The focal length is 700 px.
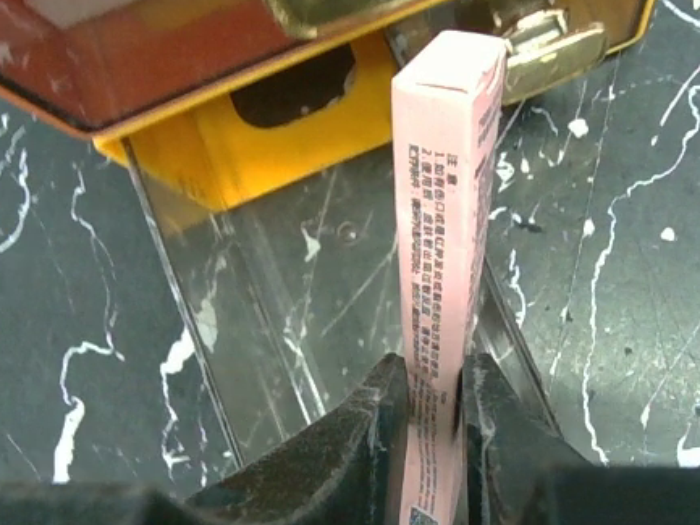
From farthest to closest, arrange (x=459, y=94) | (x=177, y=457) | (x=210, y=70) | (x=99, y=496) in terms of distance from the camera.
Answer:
(x=177, y=457) > (x=210, y=70) > (x=459, y=94) > (x=99, y=496)

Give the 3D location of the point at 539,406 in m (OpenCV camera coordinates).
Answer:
(0.062, 0.047, 0.224)

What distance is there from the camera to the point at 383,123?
0.831 feet

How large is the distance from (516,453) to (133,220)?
0.707ft

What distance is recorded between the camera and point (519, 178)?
0.787 feet

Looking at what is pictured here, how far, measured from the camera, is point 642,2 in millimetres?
203

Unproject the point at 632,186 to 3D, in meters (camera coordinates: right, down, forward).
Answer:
(0.097, -0.026, 0.229)

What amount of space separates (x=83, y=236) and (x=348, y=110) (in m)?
0.109

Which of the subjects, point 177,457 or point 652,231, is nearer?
point 652,231

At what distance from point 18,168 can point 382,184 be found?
0.141 m

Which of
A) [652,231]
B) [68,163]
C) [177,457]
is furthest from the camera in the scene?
[68,163]

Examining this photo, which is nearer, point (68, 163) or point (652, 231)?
point (652, 231)

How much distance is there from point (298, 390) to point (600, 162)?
13.1cm

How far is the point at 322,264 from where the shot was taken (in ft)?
0.828

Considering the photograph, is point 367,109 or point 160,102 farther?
point 367,109

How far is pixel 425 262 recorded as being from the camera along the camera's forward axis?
0.388ft

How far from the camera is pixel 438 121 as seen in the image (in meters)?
0.101

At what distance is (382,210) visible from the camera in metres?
0.250

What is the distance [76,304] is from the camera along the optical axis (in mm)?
273

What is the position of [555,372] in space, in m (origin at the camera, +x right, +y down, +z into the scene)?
(0.068, 0.036, 0.224)

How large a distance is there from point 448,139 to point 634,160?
154 mm

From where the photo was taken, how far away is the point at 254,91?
26.7cm
